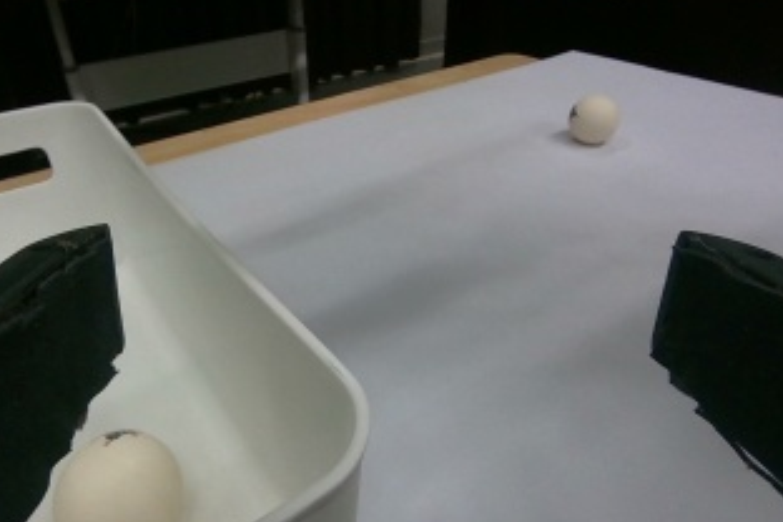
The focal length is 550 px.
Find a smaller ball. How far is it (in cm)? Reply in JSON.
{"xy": [593, 114], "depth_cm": 44.5}
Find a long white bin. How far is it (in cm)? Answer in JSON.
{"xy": [232, 385], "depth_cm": 19.9}
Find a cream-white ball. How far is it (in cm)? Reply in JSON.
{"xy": [119, 488], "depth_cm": 17.4}
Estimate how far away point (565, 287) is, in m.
0.30
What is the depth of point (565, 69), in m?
0.66
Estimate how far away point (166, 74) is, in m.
1.84
